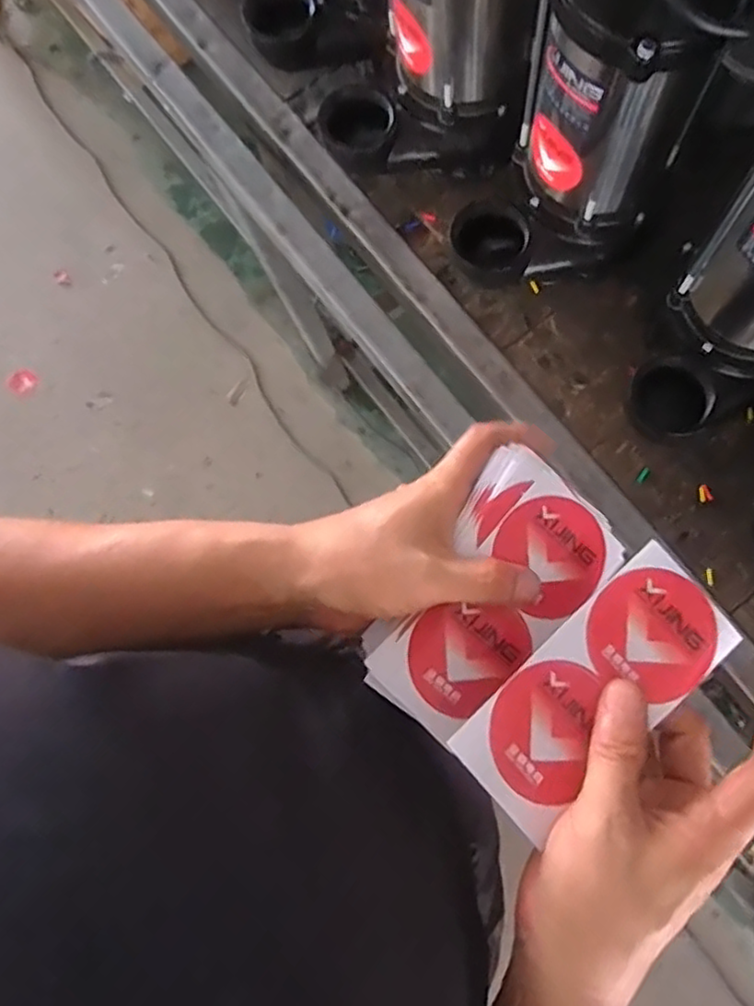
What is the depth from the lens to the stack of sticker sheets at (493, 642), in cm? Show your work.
Edges: (573, 491), (382, 696)
Actual size parallel to the image plane ≈ 15.3 cm
Apparent size = √((573 − 382)² + (696 − 491)²) = 280 px
Focal length ≈ 660 px
Depth = focal length × actual size / apparent size = 660 × 15.3 / 280 = 36.1 cm
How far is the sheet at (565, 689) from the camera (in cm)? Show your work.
Edges: (701, 586), (491, 799)
Actual size parallel to the image plane ≈ 15.0 cm
Apparent size = √((701 − 491)² + (799 − 586)²) = 299 px
Depth = focal length × actual size / apparent size = 660 × 15.0 / 299 = 33.1 cm
